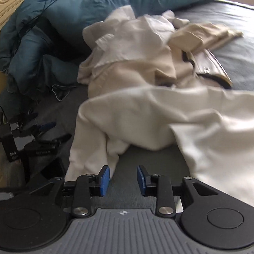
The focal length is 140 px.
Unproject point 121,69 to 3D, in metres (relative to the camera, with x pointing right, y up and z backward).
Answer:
(-0.010, 0.105, -0.252)

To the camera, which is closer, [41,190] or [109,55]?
[41,190]

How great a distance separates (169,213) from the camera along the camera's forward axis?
2.12 inches

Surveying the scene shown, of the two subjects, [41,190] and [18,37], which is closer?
[41,190]

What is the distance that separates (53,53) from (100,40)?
265mm

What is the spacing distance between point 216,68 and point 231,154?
211 mm

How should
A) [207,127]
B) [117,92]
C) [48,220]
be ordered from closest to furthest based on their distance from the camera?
[48,220]
[207,127]
[117,92]

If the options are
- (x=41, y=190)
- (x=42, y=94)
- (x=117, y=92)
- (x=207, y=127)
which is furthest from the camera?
(x=42, y=94)

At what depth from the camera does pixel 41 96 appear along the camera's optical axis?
52.3cm

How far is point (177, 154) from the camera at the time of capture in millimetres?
216

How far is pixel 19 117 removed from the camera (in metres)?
0.434

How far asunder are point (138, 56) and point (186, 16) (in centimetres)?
51.9

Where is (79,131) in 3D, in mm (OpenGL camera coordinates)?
(-84, -8, -252)

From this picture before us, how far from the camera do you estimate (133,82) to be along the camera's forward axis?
24.1 cm

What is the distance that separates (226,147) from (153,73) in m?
0.172

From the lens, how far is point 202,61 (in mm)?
296

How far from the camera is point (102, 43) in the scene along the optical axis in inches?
12.52

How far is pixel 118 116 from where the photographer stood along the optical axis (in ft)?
0.759

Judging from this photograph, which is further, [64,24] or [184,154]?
[64,24]

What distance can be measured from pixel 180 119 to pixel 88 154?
0.162 metres

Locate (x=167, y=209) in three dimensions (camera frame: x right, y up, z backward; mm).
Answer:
(19, -37, -57)

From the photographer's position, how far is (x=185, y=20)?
411mm
